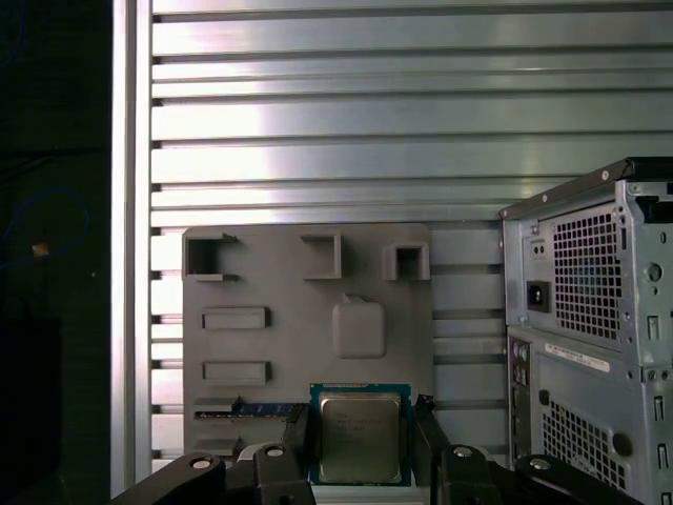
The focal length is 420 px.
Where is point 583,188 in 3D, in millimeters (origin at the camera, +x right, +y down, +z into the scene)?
(144, -40, 240)

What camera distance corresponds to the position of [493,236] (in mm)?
373

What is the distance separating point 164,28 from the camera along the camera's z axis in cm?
38.8

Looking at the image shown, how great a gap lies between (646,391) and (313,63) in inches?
13.79

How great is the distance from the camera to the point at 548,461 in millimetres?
107

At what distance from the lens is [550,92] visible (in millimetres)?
378

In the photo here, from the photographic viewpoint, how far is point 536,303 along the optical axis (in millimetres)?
330

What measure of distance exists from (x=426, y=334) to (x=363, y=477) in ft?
0.746

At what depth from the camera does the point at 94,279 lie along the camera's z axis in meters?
1.238

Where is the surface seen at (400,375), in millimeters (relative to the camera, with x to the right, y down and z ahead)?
(57, 102, 363)

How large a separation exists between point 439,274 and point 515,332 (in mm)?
80

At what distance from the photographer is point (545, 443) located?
0.968 feet

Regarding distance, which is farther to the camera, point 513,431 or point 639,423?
point 513,431

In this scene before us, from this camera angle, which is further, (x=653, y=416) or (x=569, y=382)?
(x=569, y=382)

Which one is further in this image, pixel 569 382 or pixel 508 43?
pixel 508 43

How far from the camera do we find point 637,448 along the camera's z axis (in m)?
0.200

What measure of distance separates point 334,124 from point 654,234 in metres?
0.263

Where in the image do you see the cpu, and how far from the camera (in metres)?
[360,436], 0.150 metres
